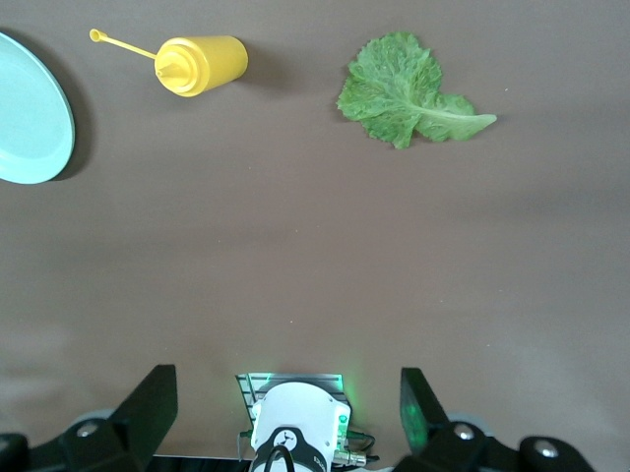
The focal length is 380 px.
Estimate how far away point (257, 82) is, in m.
0.460
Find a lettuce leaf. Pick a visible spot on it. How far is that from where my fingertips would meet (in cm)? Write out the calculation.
Where the fingertips would meet: at (292, 376), depth ≈ 16.4 cm
Lettuce leaf: at (409, 90), depth ≈ 42.3 cm
Ahead = object depth − fingertip depth = 42.3 − 16.4 = 25.9 cm
Right of the fingertips ≈ 11.3 cm
Down from the fingertips ≈ -22.4 cm
Distance = √(ahead² + right² + down²) = √(25.9² + 11.3² + (-22.4)²) = 36.1 cm
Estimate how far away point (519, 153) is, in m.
0.464
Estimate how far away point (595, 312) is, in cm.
55.7
